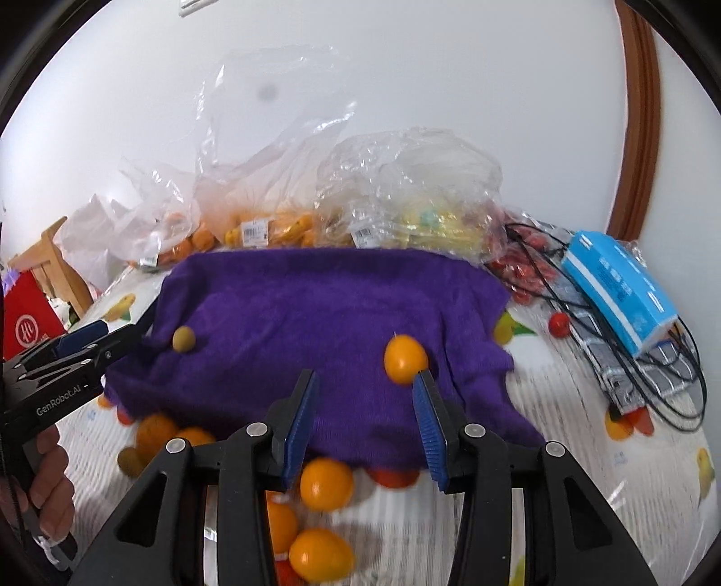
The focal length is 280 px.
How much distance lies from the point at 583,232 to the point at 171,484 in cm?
39.1

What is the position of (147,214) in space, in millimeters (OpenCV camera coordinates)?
(-314, -133, 290)

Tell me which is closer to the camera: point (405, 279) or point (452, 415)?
point (452, 415)

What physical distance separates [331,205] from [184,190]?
187 mm

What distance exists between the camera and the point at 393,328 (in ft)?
0.824

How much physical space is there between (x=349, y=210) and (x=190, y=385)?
9.73 inches

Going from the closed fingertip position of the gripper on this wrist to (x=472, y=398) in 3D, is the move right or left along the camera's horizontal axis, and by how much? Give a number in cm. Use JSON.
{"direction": "right", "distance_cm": 7.1}

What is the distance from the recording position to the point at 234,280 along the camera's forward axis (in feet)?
1.031

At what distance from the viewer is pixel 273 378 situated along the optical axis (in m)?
0.212

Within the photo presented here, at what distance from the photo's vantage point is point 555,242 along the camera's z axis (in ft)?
1.061

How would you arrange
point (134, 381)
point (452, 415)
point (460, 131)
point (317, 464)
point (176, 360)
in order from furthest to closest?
1. point (460, 131)
2. point (176, 360)
3. point (134, 381)
4. point (317, 464)
5. point (452, 415)

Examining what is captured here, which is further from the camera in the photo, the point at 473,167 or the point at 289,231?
the point at 289,231

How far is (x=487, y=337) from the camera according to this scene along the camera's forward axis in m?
0.197

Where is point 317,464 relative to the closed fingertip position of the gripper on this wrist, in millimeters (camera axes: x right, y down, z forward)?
(-29, 55, 12)

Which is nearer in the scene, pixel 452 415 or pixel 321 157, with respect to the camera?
pixel 452 415

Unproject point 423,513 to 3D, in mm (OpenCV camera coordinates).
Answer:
(36, 127, 134)

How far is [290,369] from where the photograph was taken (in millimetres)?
218

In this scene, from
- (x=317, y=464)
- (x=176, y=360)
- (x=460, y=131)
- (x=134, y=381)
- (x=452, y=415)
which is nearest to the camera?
(x=452, y=415)

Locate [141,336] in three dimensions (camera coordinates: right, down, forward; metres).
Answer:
(-0.221, 0.029, 0.207)

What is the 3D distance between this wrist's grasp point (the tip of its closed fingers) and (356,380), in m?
0.084

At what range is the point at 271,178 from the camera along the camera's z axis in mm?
296

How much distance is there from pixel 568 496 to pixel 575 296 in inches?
11.15

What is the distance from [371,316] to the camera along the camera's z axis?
266 millimetres

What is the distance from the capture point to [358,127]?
0.369 metres

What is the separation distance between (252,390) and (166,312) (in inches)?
6.09

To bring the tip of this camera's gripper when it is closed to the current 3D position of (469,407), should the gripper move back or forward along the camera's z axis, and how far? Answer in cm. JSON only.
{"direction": "forward", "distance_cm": 3.7}

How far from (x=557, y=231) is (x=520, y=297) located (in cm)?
18.8
